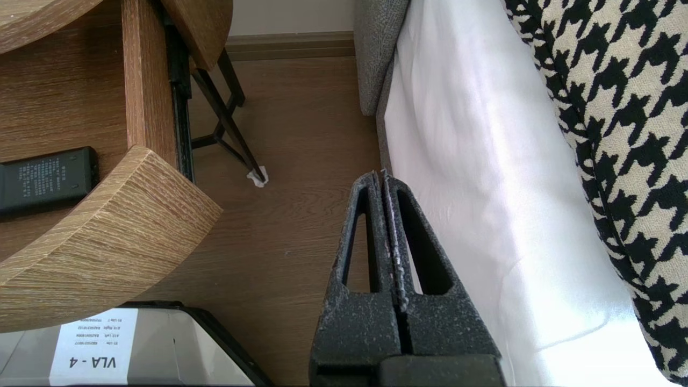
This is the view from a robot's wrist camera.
Guess how far pixel (351, 37) is from the lens. (in mm) Return JSON.
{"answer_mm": 882}
Where along the depth axis is pixel (233, 312), counting from the camera? (in mm) Return JSON.
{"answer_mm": 739}
What's the camera's distance to pixel (340, 208)? (in mm) Return JSON.
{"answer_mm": 788}
depth of pixel (143, 30)
(in mm) Return JSON.
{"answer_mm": 280}
Figure out whether pixel (526, 305) or pixel (221, 242) is nearer the camera. Return JSON.
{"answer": "pixel (526, 305)"}
What's the length of the vector from pixel (143, 30) to pixel (526, 305)? (in mm) Return JSON.
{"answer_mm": 346}
